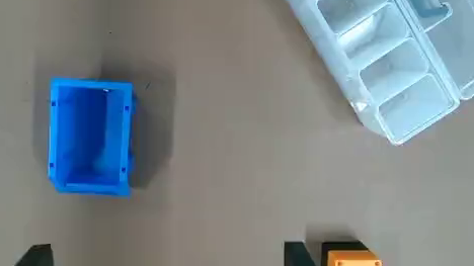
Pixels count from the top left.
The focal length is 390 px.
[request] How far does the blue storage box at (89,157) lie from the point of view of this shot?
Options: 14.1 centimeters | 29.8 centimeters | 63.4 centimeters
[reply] 63.4 centimeters
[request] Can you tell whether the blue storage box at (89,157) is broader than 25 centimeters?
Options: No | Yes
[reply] No
